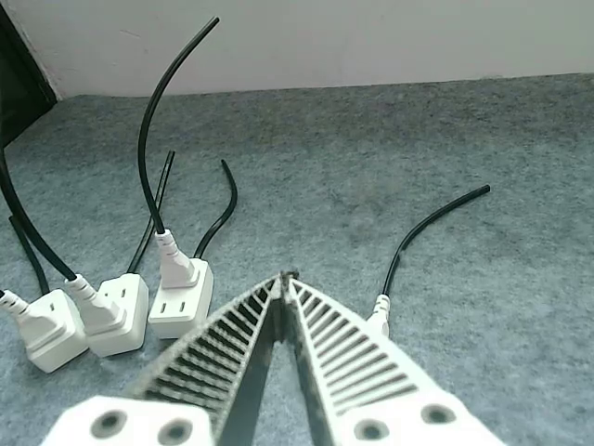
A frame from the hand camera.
Which is nearer in depth, the spot at column 157, row 287 or the spot at column 430, row 76? Answer in JSON.
Answer:
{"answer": "spot at column 157, row 287"}
What's the z-distance of the spot at column 87, row 246 from the camera? Answer in millimetres. Answer in JSON.
Answer:
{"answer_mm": 335}
From where this photo was taken, how far away is the spot at column 494, row 221? Answer in millimetres. Answer in JSON.
Answer:
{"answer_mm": 280}
Please determine whether the spot at column 447, row 146 is closer to the camera than the spot at column 117, row 99. Answer in JSON.
Answer:
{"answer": true}
is the spot at column 307, row 21 closer than 200 mm to the camera
Answer in JSON.
Answer:
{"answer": false}
From the spot at column 117, row 99, how far is the spot at column 87, row 246? Answer in millimetres. Answer in JSON.
Answer:
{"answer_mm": 261}
